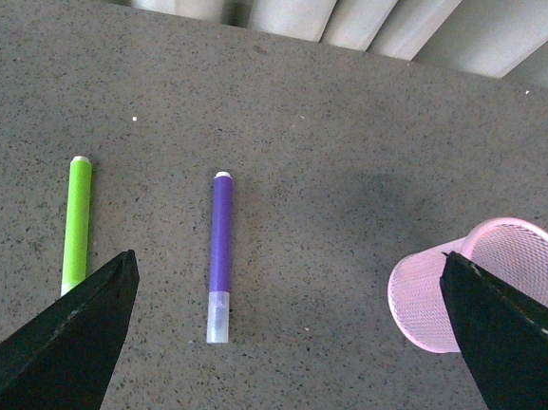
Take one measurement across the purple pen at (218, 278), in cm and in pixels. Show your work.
Actual size ≈ 13.1 cm
Endpoints: (217, 343), (222, 172)
Apparent size = √((222 − 217)² + (343 − 172)²) = 171 px
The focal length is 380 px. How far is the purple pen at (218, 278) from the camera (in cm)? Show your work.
Distance = focal length × actual size / apparent size = 380 × 13.1 / 171 = 29.1 cm
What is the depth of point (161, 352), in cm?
26.1
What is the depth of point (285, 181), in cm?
33.7
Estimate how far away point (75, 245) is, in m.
0.27
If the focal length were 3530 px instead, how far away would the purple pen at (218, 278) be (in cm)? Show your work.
Distance = focal length × actual size / apparent size = 3530 × 13.1 / 171 = 270.4 cm
